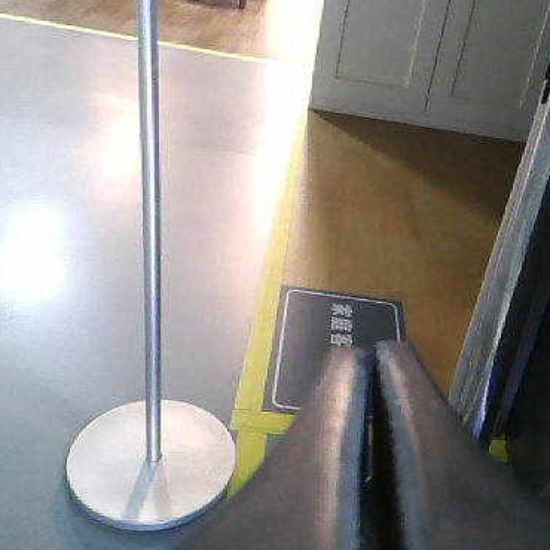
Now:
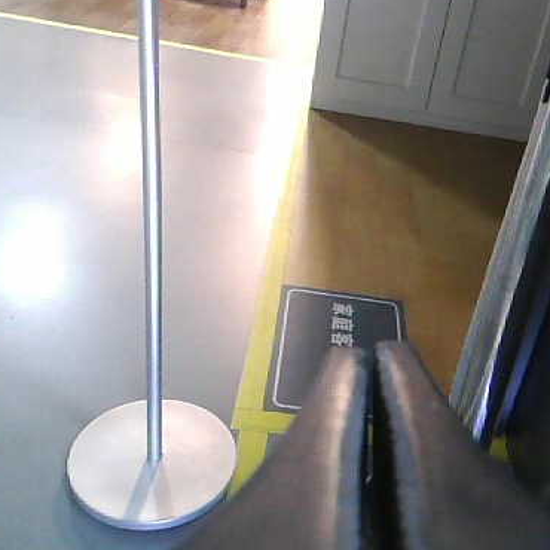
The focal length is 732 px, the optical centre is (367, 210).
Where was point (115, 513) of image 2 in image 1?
[114, 514]
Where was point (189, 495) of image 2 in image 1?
[188, 496]
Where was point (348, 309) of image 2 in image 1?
[347, 310]
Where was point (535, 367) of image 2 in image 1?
[534, 367]
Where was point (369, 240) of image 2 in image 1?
[368, 240]
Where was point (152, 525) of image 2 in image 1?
[151, 525]
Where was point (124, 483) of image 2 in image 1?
[123, 484]
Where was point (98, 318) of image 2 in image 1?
[97, 319]
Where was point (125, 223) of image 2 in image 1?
[124, 224]
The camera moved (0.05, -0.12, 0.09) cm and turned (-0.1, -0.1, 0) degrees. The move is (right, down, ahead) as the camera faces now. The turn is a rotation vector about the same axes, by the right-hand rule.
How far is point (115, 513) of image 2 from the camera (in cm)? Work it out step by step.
In image 1: (114, 514)
Lens distortion: small
Corrected for the turn = (114, 514) rotated by (0.1, 0.1, 0) degrees = (116, 512)
Disparity in x = 116 - 115 = 1 px, too small to triangulate
Depth by eye: about 121.7 cm
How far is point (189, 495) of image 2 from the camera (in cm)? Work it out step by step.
In image 1: (188, 496)
Lens distortion: small
Corrected for the turn = (188, 496) rotated by (0.1, 0.1, 0) degrees = (189, 494)
Disparity in y = 494 - 495 = -1 px, too small to triangulate
Depth by eye: about 127.7 cm
